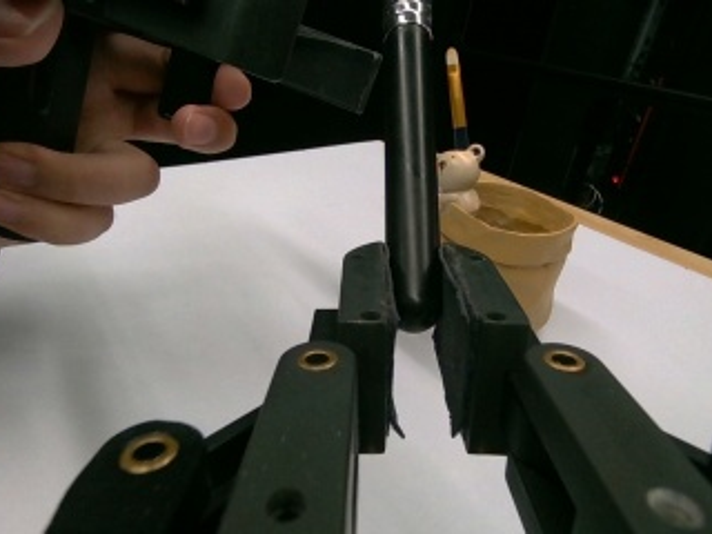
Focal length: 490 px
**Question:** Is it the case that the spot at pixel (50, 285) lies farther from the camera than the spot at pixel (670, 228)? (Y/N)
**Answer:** N

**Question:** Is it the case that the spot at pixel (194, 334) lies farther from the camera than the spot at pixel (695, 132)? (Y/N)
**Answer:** N

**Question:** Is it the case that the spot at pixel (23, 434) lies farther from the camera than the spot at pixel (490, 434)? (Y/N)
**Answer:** Y

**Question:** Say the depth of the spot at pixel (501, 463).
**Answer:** 21 centimetres

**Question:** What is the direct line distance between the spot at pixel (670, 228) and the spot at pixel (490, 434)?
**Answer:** 186 centimetres

